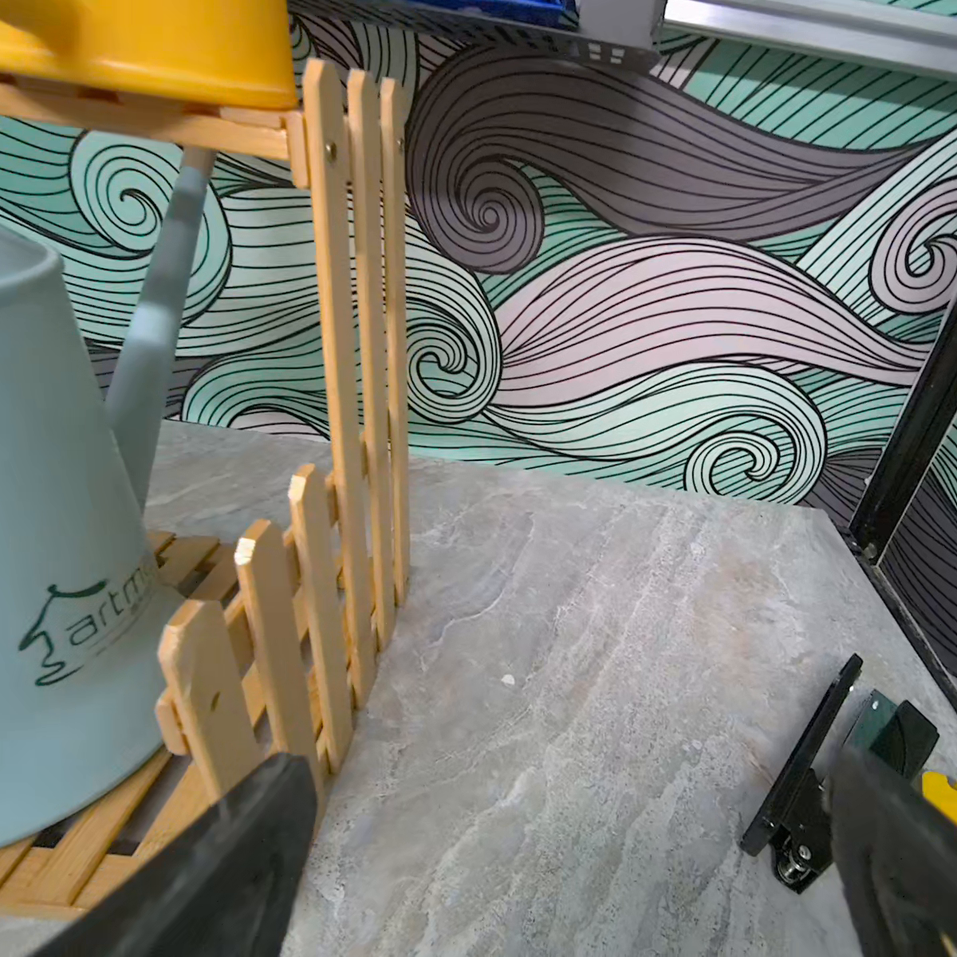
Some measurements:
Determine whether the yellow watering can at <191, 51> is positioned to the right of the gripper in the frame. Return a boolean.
false
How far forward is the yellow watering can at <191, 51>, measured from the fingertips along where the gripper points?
Roughly 0.136 m ahead of the tips.
